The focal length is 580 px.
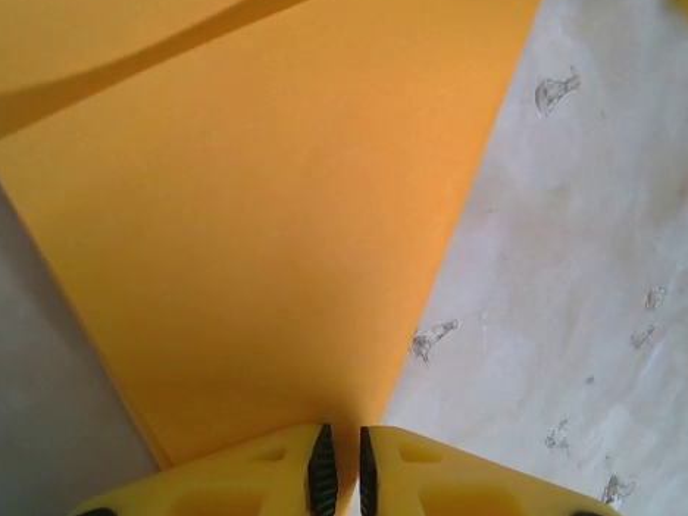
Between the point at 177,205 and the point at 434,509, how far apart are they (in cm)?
4.9

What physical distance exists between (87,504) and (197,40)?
0.181ft

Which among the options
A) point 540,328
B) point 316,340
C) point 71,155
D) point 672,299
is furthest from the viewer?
point 672,299

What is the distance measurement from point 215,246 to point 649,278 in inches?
4.73

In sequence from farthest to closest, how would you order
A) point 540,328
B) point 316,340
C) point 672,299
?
point 672,299 → point 540,328 → point 316,340

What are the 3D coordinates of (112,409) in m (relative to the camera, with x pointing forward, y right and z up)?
(0.073, -0.029, -0.019)

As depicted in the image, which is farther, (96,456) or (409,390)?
(409,390)

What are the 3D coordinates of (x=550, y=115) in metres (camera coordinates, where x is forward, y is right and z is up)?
(0.113, 0.040, 0.028)

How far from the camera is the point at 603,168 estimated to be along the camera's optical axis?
12.7 cm

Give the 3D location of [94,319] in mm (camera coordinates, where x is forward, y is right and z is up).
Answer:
(69, -30, -7)

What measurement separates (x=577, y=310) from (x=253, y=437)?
0.270 feet

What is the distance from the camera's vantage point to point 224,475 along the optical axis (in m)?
0.072

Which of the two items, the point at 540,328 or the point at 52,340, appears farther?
the point at 540,328

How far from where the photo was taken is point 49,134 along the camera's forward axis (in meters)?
0.062

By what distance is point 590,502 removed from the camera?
0.067m

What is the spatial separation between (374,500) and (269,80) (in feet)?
0.191

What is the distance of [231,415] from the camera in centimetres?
8.3

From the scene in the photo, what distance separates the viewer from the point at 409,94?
89 mm

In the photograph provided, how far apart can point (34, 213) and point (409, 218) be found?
55 millimetres

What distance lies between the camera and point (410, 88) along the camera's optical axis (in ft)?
0.293

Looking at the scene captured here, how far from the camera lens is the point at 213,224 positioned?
0.245 feet

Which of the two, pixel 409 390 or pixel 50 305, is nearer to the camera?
pixel 50 305

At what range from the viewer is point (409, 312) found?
0.099 m
